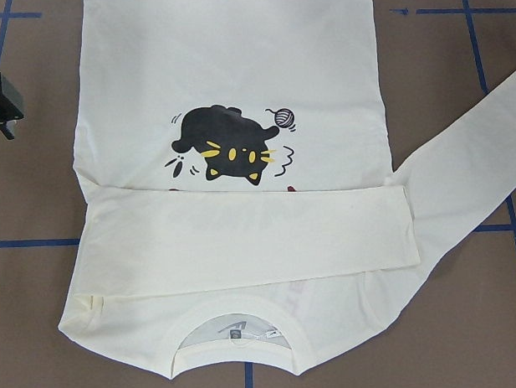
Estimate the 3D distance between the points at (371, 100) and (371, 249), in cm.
24.9
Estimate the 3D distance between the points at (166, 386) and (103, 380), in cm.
8.1
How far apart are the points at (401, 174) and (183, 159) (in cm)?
33.0
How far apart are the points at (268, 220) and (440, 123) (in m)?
0.324
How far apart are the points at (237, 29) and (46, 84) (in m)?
0.323
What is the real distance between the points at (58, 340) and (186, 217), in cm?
23.3
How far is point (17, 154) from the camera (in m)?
0.873
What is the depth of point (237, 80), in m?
0.932
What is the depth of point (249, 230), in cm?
83.2
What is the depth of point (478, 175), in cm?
88.8
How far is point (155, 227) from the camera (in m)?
0.827
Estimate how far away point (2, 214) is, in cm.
83.8
